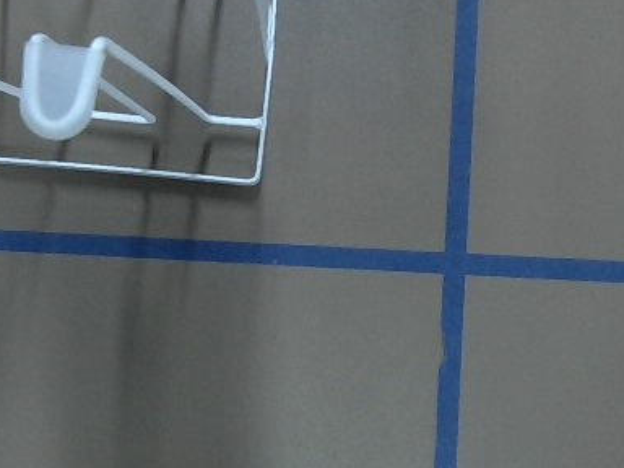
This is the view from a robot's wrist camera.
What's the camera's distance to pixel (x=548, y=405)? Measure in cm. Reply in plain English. Along the camera's viewing axis, pixel (x=548, y=405) is 35 centimetres out.
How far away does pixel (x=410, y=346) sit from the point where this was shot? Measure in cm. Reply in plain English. The camera sees pixel (x=410, y=346) at a depth of 35 centimetres.
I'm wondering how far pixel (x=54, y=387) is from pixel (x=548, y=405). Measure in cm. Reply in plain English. Pixel (x=548, y=405) and pixel (x=54, y=387) sit about 23 centimetres from each other.
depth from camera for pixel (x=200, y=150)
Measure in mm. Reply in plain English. Pixel (x=200, y=150) appears at a camera distance of 344 millimetres.
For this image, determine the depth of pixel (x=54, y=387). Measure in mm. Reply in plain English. In this image, the depth of pixel (x=54, y=387) is roughly 343 millimetres.
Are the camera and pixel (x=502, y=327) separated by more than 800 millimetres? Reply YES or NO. NO.
